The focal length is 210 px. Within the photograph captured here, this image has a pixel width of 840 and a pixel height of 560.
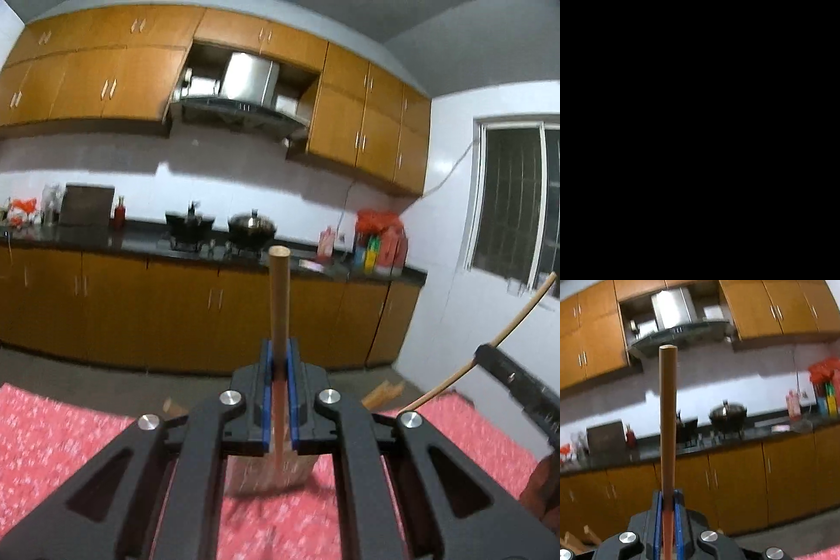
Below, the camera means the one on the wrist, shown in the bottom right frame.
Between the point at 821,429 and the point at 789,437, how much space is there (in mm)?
270

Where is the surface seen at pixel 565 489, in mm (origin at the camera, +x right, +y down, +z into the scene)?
(-1101, 564, 1427)

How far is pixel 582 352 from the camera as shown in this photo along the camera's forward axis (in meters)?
1.587

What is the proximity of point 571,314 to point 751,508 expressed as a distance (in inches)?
90.48

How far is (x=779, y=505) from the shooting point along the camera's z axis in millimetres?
1388

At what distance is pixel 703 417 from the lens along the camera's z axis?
1939 millimetres

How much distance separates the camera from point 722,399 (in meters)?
1.929

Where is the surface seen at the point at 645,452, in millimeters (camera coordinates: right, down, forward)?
(-420, 249, 1577)

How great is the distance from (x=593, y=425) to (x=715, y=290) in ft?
5.994

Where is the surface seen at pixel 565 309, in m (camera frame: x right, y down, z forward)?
(-1.256, -1.151, 1.571)

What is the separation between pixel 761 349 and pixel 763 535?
5.271 ft

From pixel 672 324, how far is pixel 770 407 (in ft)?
3.712

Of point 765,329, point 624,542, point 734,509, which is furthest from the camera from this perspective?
point 765,329

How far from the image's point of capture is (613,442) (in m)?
1.918

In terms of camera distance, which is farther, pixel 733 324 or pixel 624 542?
pixel 733 324

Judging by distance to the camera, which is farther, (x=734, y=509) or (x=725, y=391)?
(x=725, y=391)

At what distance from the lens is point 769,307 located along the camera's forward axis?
5.003 ft

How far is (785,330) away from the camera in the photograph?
153.1 cm

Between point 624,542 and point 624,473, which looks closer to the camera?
point 624,542

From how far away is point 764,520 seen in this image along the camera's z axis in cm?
140.0

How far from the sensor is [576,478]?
1419 mm

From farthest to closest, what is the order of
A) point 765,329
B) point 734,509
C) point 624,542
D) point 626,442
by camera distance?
point 626,442, point 765,329, point 734,509, point 624,542

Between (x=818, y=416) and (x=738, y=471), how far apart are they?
89.6 centimetres
